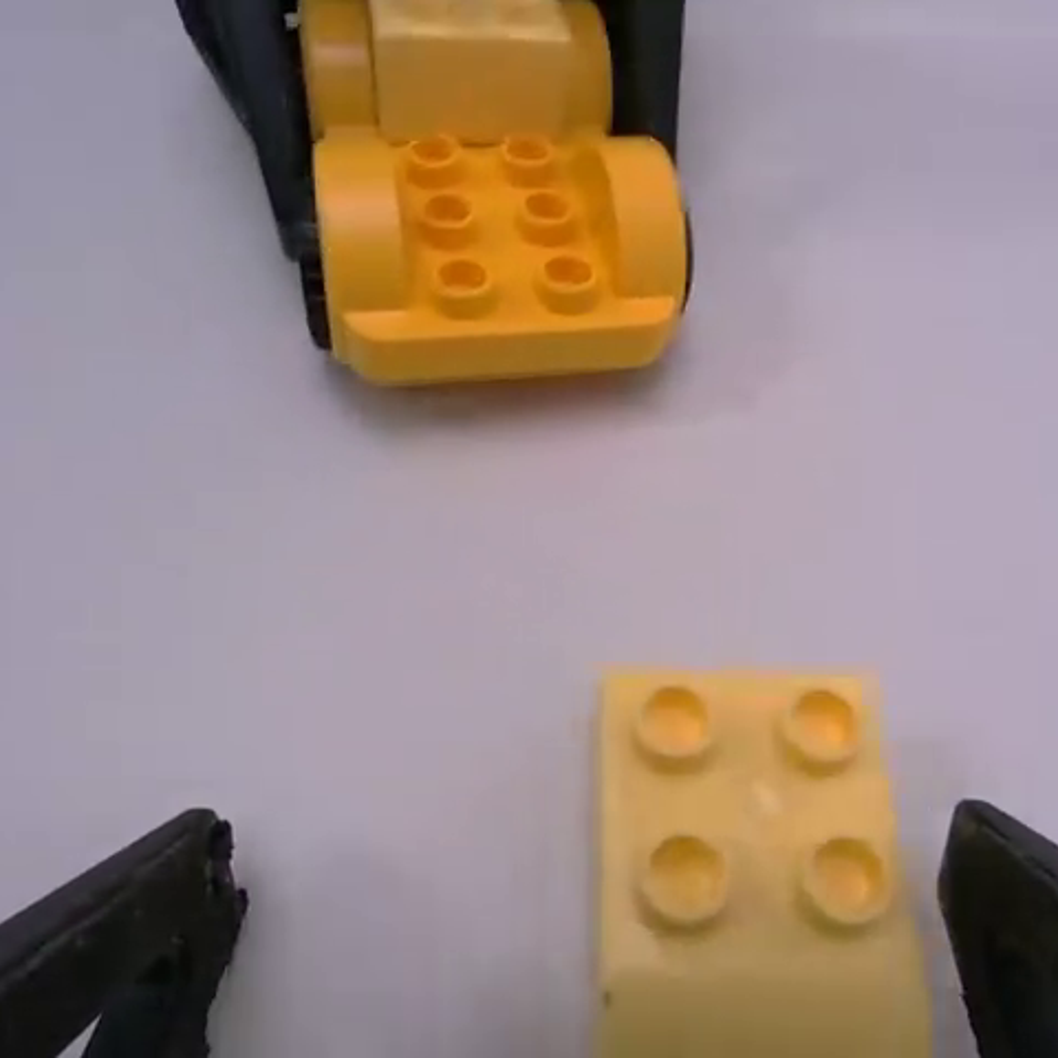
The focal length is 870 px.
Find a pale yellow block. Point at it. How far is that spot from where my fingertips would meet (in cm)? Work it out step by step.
Where the fingertips would meet: at (588, 856), depth ≈ 9.5 cm
Pale yellow block: at (768, 862), depth ≈ 9.0 cm
Forward = object depth - fingertip depth = 9.0 - 9.5 = -0.5 cm
Right of the fingertips ≈ 1.9 cm
Down from the fingertips ≈ -0.1 cm
Straight-line distance = √(forward² + right² + down²) = √((-0.5)² + 1.9² + (-0.1)²) = 2.0 cm
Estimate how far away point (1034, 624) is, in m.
0.13
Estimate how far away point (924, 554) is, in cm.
13.7
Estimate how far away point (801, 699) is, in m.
0.10
